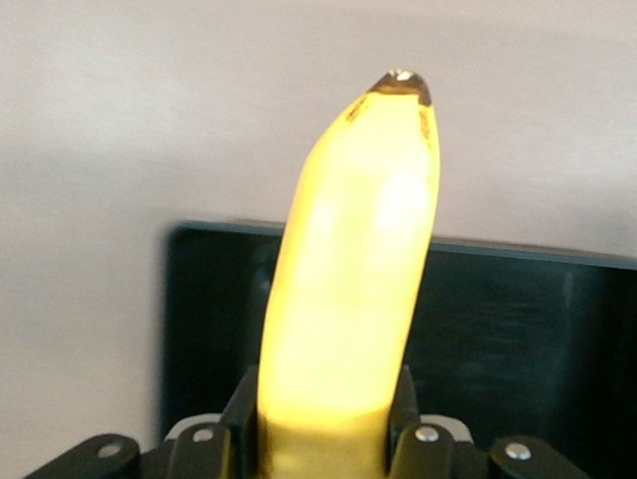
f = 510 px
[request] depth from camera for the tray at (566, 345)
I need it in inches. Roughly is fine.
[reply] 14 inches
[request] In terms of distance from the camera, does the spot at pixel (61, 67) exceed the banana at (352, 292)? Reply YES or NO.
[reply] YES
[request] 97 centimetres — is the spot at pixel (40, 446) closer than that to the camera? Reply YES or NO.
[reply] YES
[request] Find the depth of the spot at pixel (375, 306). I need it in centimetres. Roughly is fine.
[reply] 12 centimetres
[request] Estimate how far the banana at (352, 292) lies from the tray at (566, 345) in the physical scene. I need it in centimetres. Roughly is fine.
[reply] 31 centimetres
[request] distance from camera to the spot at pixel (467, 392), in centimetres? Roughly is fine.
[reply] 38 centimetres
